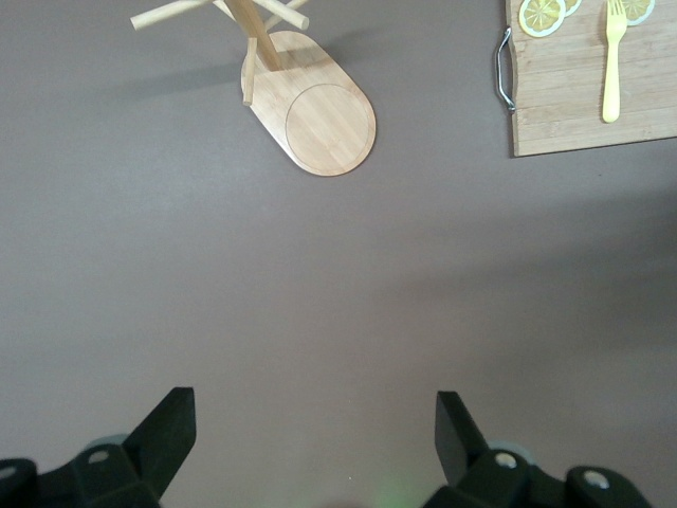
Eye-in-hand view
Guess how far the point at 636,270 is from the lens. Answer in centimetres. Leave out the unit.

62.9

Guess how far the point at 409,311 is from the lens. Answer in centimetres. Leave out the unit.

63.7

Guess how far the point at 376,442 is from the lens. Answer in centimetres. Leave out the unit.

67.1

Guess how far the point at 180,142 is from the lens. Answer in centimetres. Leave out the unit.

59.5

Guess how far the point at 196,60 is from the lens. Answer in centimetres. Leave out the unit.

57.8

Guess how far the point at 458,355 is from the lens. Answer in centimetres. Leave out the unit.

64.8

